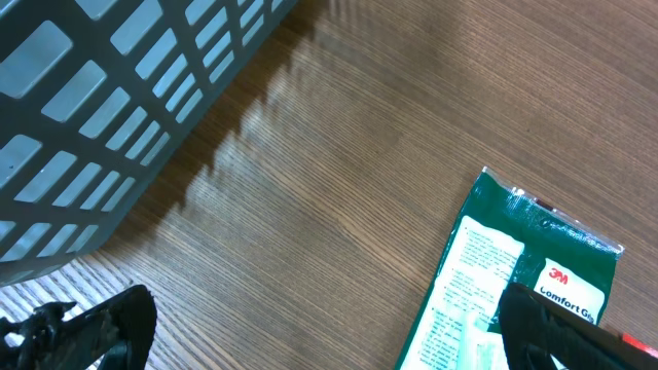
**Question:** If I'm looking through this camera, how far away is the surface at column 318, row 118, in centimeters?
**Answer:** 28.8 centimeters

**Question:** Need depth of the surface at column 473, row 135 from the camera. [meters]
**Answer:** 0.295 meters

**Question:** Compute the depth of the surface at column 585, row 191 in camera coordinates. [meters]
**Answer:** 0.290 meters

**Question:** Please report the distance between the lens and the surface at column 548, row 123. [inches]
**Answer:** 11.9 inches

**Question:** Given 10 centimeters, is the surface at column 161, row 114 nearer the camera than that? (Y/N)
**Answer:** N

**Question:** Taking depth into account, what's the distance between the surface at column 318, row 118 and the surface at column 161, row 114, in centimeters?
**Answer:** 12.7 centimeters

